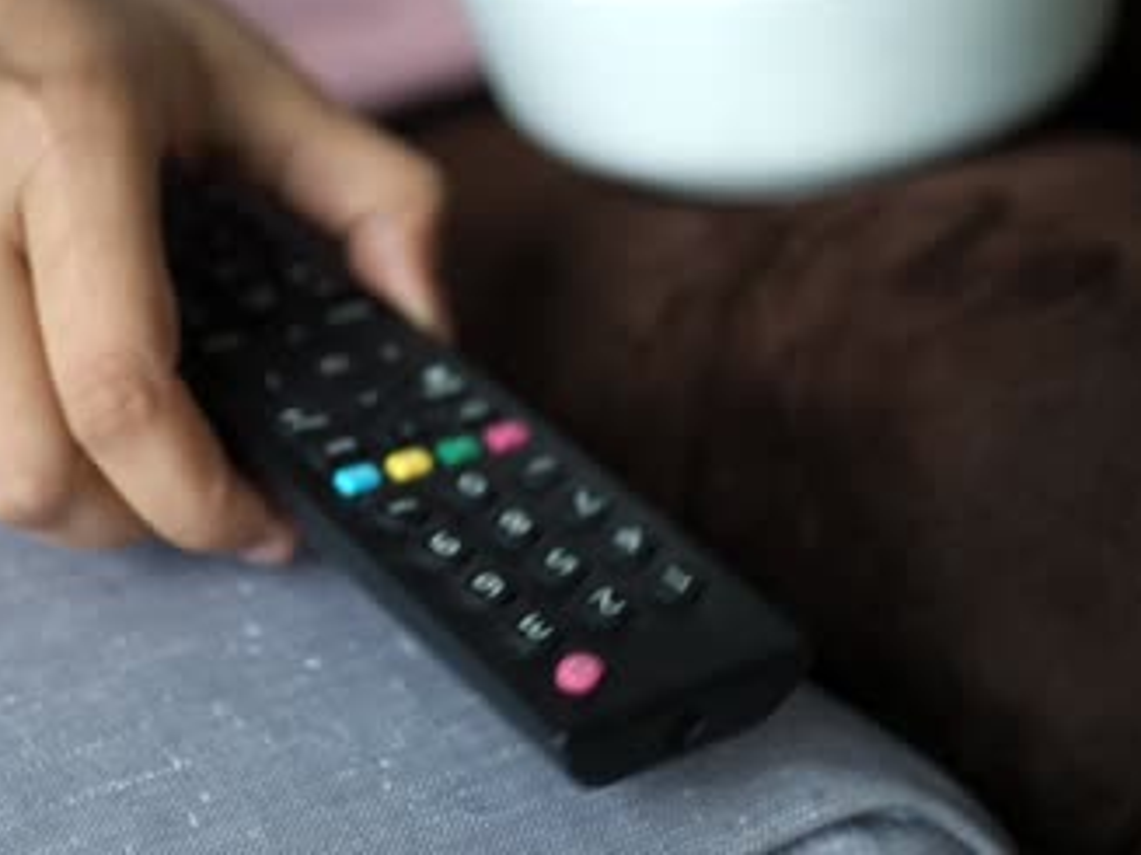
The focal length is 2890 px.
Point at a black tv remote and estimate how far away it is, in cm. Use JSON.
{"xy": [465, 504], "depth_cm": 47.0}
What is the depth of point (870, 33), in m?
0.536
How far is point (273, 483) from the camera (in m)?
0.480
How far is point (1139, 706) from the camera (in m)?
0.468
